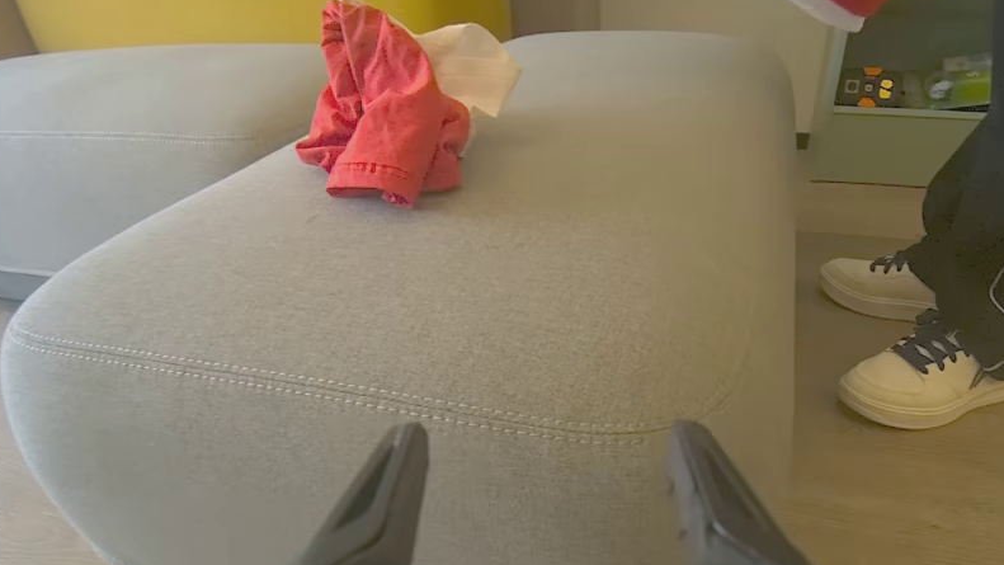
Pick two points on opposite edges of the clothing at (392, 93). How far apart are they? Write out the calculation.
Physical size ≈ 12.4 cm
Edge pixels: (371, 194), (406, 29)
Apparent size = √((406 − 371)² + (194 − 29)²) = 169 px
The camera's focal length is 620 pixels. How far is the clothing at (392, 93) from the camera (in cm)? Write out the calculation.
Depth = focal length × physical size ÷ apparent size = 620 × 12.4 ÷ 169 = 45.5 cm
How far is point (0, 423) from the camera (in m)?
0.857
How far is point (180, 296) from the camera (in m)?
0.406
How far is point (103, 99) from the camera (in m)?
0.864
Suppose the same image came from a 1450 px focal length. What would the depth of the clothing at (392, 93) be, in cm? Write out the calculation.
Depth = focal length × physical size ÷ apparent size = 1450 × 12.4 ÷ 169 = 106.4 cm
